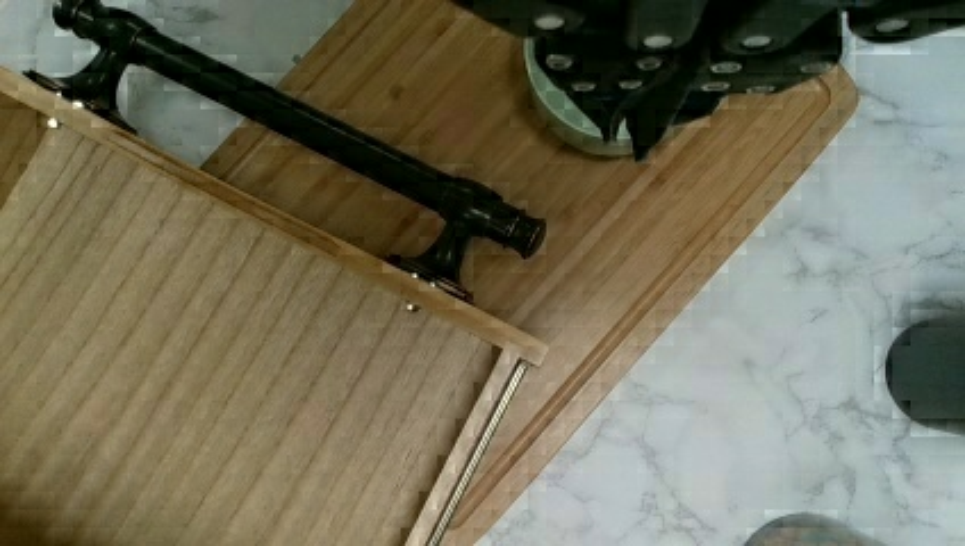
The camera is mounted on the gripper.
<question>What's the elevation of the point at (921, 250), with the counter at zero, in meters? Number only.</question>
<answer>0.00</answer>
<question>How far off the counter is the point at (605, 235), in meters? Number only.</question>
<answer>0.02</answer>
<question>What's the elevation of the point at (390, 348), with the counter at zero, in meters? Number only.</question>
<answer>0.03</answer>
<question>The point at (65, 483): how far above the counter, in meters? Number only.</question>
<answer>0.02</answer>
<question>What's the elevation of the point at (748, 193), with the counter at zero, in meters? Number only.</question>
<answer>0.02</answer>
